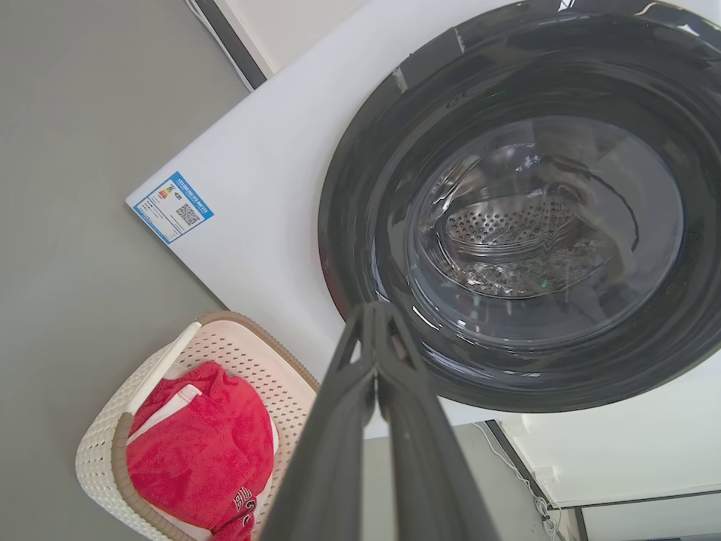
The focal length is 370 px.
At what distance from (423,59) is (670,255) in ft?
1.065

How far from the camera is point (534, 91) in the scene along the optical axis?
31.8 cm

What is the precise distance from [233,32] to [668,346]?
107.7 cm

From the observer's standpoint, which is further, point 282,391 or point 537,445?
point 537,445

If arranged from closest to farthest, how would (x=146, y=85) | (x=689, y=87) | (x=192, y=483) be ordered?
(x=689, y=87) → (x=192, y=483) → (x=146, y=85)

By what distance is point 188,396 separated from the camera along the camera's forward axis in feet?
1.548

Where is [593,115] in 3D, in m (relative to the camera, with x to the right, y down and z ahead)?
(0.215, -0.144, 0.329)

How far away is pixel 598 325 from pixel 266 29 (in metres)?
0.945

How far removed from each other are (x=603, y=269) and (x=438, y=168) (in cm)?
23.4

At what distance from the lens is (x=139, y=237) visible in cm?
59.1

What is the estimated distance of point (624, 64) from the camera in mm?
296

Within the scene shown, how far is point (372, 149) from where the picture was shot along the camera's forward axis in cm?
38.4

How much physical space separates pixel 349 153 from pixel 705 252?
0.381m

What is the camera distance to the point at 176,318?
0.578 meters

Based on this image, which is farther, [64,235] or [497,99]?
[64,235]

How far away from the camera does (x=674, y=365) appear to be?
408mm

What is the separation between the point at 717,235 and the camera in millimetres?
335

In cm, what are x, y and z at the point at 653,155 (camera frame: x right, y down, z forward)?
(28.0, -11.0, 33.4)

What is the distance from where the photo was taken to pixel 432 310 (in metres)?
0.500

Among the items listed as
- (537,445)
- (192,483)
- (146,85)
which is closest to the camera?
(192,483)

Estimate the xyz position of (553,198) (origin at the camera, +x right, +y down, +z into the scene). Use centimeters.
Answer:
(21.3, -8.0, 39.7)

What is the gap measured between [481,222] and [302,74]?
25.9 centimetres
